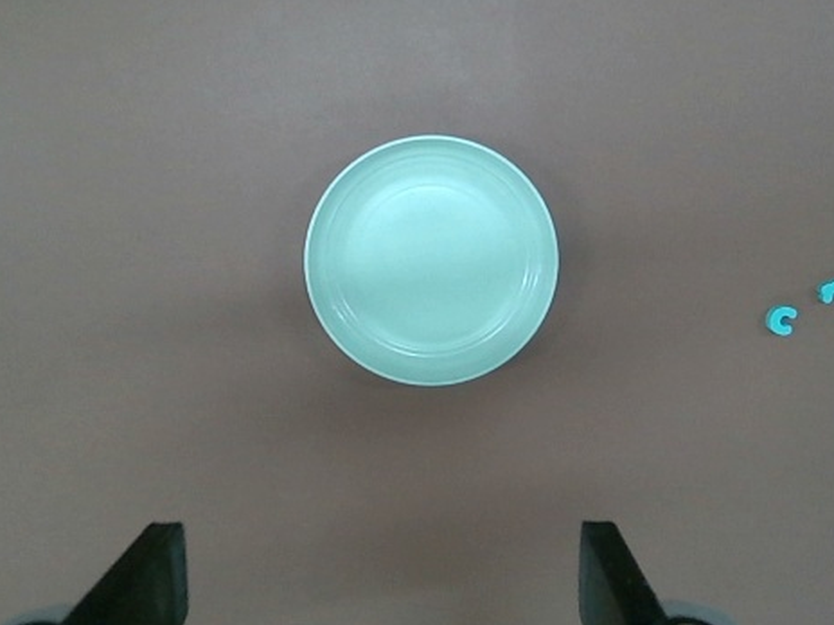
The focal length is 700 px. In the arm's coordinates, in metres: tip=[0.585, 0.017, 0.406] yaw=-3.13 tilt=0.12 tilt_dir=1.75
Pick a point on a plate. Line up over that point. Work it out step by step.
Plate: at (432, 243)
Where the gripper would land: (404, 250)
Gap right in the picture ≈ 0.022 m
Gap up in the picture ≈ 0.005 m
Picture right, in the arm's axes = (cos(yaw), sin(yaw)) = (cos(-3.13), sin(-3.13)) = (-1.000, -0.012)
Picture up, in the arm's axes = (-sin(yaw), cos(yaw)) = (0.012, -1.000)
Move = gap right × picture right + gap up × picture up = 0.022 × (-1.000, -0.012) + 0.005 × (0.012, -1.000) = (-0.022, -0.005) m
Target = tip + move = (0.585, 0.017) + (-0.022, -0.005) = (0.563, 0.012) m
Distance to move = √((-0.022)² + (-0.005)²) = 0.023 m
Lined up before moving (within 0.02 m)? 0.023 ≥ 0.02, so no
